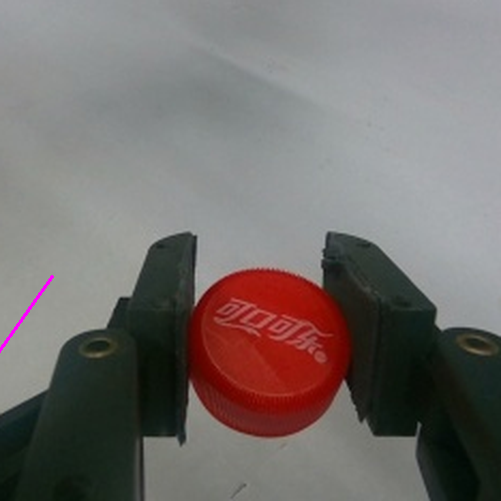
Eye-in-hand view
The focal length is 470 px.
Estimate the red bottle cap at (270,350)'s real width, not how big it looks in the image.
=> about 0.028m
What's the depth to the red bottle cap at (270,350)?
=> about 0.080m
